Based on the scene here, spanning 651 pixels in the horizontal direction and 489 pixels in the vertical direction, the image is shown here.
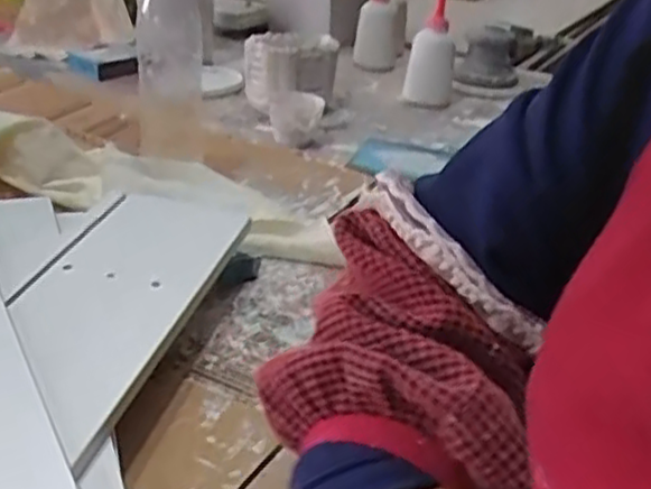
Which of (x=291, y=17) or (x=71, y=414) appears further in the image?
(x=291, y=17)

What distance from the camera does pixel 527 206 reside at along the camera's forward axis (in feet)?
0.846

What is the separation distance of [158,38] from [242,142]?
168 mm

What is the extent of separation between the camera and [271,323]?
584 mm

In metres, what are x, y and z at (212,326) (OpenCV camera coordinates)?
(-0.081, 0.059, 0.572)

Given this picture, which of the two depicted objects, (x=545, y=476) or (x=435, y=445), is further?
(x=435, y=445)

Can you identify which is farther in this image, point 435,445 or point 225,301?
point 225,301

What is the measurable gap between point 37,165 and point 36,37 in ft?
1.768

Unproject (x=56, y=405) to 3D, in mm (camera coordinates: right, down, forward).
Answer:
(-189, 113, 552)

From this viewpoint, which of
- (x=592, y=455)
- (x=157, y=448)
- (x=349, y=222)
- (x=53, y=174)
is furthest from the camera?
(x=53, y=174)

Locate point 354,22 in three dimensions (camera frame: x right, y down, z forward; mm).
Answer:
(44, -338, 1243)

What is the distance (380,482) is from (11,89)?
0.855 meters

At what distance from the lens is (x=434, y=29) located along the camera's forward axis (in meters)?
1.074

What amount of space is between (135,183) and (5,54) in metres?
0.625

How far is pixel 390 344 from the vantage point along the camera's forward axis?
25.2 centimetres

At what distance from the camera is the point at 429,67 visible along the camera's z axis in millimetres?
1077

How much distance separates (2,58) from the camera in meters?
1.167

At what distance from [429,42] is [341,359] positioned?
2.911 ft

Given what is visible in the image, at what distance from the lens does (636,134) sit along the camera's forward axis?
0.241 metres

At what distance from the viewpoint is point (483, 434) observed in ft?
0.745

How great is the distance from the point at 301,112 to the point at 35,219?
1.197 feet

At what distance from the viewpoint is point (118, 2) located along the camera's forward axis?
1194mm

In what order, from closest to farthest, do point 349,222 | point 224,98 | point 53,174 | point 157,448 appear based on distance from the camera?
1. point 349,222
2. point 157,448
3. point 53,174
4. point 224,98
